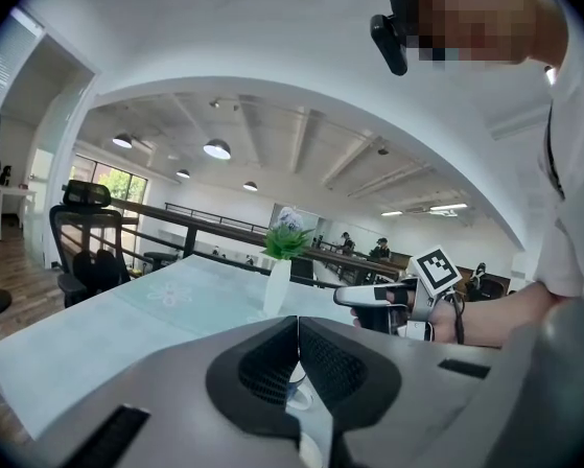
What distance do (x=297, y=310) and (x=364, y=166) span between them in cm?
475.5

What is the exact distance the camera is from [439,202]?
12.547 ft

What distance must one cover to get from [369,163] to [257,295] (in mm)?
4621

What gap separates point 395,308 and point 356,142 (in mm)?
4230

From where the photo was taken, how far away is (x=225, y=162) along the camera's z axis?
5482mm

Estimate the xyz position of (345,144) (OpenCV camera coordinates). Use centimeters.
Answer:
(137.2, -235.0, 370.1)

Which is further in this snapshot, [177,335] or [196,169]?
[196,169]

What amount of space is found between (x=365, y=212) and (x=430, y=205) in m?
2.370

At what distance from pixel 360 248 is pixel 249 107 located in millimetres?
5715

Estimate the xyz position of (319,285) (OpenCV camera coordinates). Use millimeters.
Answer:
(198, 380, 1108)

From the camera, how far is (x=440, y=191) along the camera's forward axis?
3.584 m

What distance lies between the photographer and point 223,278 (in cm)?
73.0

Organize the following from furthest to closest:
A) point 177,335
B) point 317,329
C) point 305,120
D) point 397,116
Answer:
point 305,120, point 397,116, point 177,335, point 317,329

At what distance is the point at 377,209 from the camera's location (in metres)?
5.733

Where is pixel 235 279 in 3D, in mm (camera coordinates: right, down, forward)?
(-288, 230, 763)

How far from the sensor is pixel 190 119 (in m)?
3.164

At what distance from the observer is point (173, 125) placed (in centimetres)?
351.7

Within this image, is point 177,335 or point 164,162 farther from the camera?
point 164,162

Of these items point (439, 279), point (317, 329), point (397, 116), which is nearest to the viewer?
point (317, 329)

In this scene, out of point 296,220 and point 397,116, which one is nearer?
point 296,220

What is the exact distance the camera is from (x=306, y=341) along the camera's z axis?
93 millimetres

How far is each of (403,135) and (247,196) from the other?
537.9 centimetres

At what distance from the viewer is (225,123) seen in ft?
11.774
